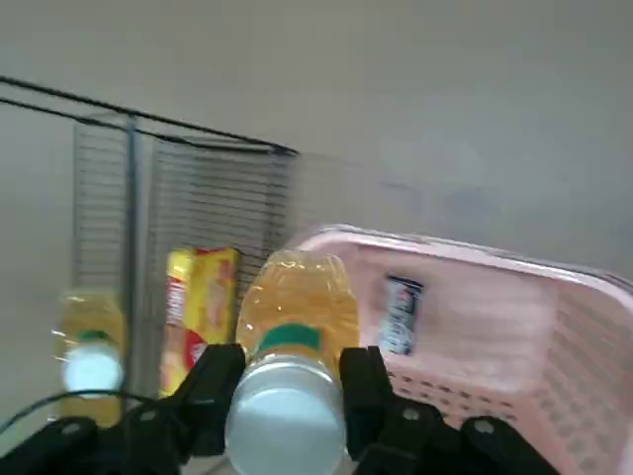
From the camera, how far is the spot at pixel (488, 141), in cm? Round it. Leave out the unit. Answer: 43
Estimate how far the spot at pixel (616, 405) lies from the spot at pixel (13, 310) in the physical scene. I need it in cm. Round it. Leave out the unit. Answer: 91
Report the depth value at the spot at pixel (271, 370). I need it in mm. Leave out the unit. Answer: 115
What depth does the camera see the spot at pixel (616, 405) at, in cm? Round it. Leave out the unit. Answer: 28
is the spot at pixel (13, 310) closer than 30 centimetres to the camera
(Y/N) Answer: N
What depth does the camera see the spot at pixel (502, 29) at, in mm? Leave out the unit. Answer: 415
